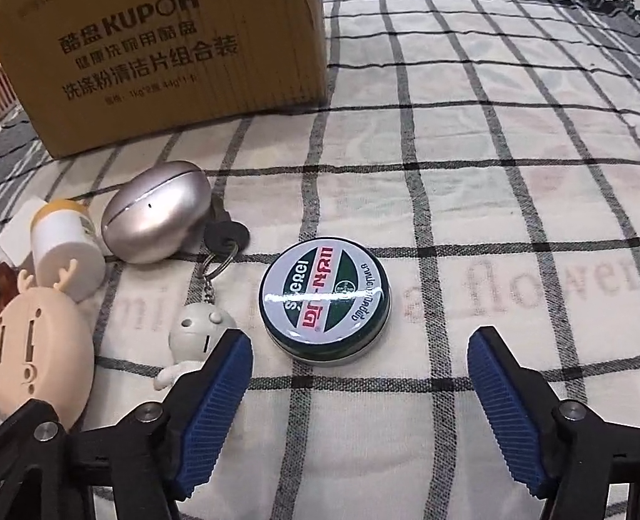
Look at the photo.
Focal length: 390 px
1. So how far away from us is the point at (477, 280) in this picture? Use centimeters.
Approximately 15.2 cm.
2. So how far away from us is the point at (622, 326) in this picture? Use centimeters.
Approximately 12.5 cm.
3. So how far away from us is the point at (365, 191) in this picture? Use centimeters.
Approximately 19.0 cm.
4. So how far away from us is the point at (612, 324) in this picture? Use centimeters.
Approximately 12.7 cm.
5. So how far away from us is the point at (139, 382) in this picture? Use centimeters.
Approximately 14.9 cm.
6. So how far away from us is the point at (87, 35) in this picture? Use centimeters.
Approximately 17.5 cm.
